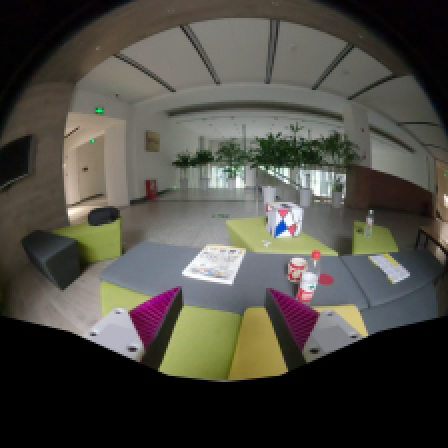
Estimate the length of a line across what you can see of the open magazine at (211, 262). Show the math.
Actual size: about 24.7 cm
Endpoints: (192, 259), (238, 267)
Size in pixels = sqrt((238 - 192)^2 + (267 - 259)^2) = 47 px
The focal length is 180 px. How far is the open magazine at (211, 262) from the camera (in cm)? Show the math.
Depth = focal length * actual size / size in pixels = 180 * 24.7 / 47 = 94.6 cm
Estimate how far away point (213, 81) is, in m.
3.110
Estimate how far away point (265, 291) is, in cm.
67.9
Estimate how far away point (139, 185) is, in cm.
466.9
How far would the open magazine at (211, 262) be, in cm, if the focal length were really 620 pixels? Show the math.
Depth = focal length * actual size / size in pixels = 620 * 24.7 / 47 = 325.8 cm
